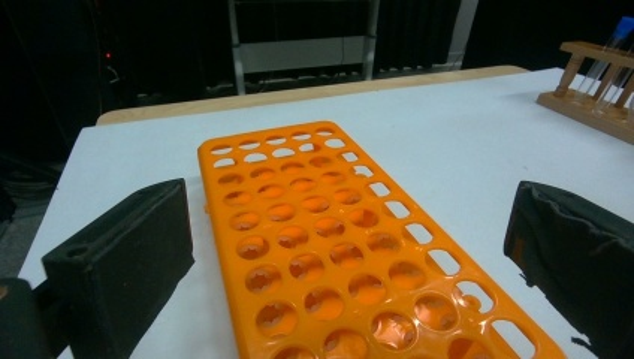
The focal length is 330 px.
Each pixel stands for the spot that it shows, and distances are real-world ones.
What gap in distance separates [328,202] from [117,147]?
0.886 ft

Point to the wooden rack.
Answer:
(594, 93)

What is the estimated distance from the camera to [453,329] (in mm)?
142

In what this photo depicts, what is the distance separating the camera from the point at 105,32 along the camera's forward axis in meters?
1.668

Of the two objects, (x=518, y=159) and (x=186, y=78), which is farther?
(x=186, y=78)

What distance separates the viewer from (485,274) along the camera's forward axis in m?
0.165

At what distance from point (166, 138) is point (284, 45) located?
4.973 ft

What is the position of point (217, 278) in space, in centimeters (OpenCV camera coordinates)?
(-6.7, 6.7, 21.9)

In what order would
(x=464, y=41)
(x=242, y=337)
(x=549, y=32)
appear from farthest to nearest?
(x=464, y=41) > (x=549, y=32) > (x=242, y=337)

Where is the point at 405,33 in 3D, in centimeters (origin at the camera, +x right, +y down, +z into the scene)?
(65.2, -107.7, 237.6)

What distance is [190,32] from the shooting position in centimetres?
147.3

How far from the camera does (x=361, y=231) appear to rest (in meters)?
0.188

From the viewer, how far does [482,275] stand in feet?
0.538

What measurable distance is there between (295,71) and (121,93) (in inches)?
42.52

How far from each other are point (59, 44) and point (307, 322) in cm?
139.9

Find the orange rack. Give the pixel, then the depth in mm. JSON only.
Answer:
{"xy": [337, 247], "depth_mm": 179}

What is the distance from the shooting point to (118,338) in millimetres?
62

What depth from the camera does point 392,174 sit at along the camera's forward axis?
1.058ft

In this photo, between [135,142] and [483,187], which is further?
[135,142]
